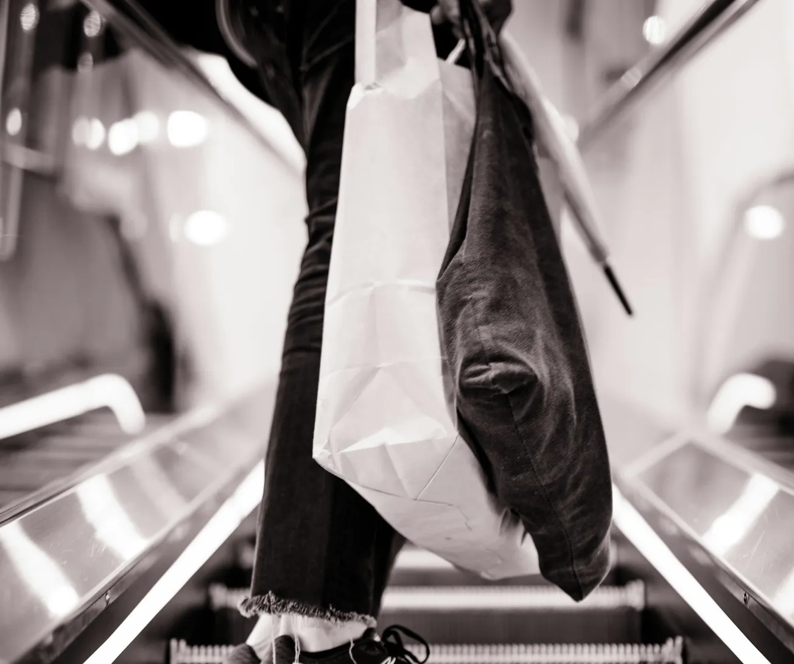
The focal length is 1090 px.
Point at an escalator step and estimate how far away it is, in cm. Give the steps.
Location: (485, 613)
Edges: (215, 613), (640, 616)
Size in pixels = √((640 − 215)² + (616 − 613)²) = 425 px
Actual size ≈ 90.0 cm
Distance = focal length × actual size ÷ size in pixels = 1090 × 90.0 ÷ 425 = 230.8 cm
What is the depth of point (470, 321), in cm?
157.6
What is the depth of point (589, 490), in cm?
166.4
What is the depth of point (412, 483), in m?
1.621
